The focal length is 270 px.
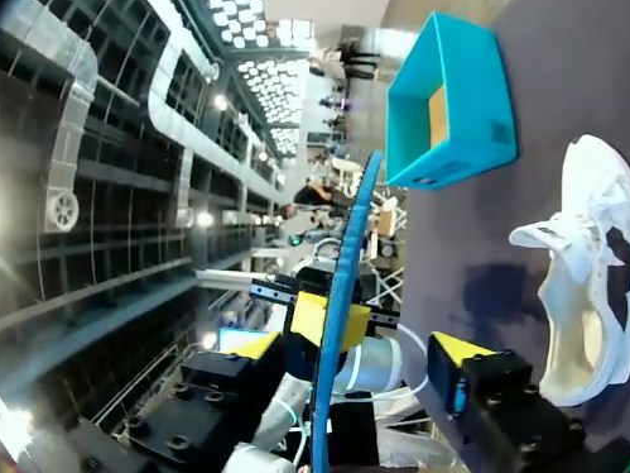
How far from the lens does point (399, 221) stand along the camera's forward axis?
2.373m

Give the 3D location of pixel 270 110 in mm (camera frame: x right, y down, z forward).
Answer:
(-1429, -3724, 7283)

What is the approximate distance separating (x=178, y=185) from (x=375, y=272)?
17.648 ft

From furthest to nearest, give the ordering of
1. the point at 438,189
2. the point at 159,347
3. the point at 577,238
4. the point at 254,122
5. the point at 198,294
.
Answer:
the point at 254,122, the point at 198,294, the point at 159,347, the point at 438,189, the point at 577,238

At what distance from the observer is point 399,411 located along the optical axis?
3.564ft

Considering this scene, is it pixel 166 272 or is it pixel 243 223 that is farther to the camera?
pixel 243 223

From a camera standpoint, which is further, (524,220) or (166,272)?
(166,272)

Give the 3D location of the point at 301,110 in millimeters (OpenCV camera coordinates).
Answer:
(-489, -3534, 6943)

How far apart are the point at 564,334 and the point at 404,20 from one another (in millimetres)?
4364

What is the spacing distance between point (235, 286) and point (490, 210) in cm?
674.0

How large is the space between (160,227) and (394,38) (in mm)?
6280

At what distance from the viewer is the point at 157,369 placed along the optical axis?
494.3 cm

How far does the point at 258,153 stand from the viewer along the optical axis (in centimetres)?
771.4

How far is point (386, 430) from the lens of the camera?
1074 millimetres

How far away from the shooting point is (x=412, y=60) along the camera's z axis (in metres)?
0.506

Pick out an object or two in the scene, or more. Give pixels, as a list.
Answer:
- insole (347, 292)
- shoe (586, 275)

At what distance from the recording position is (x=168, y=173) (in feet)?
18.514

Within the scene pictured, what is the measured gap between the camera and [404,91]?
0.650 metres
